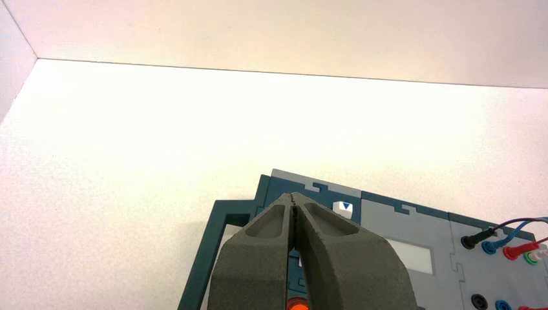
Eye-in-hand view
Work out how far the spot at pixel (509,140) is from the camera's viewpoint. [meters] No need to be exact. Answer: 0.51
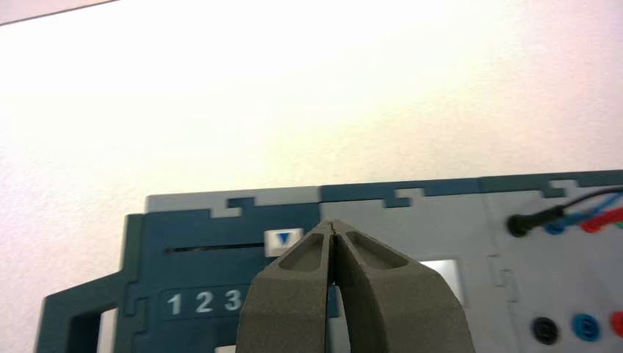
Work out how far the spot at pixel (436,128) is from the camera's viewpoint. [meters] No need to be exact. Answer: 0.30
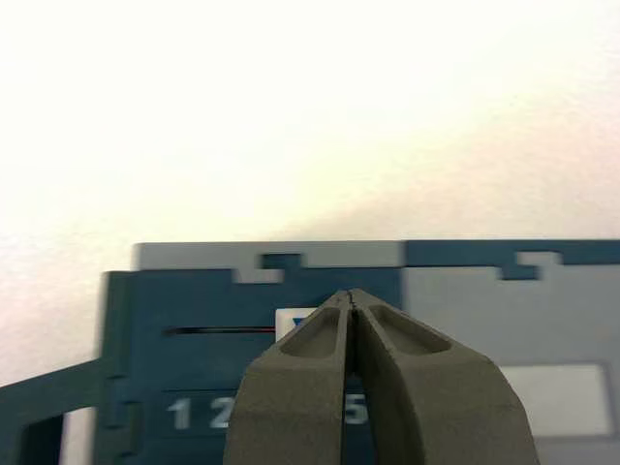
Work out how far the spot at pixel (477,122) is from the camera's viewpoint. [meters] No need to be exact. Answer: 0.27
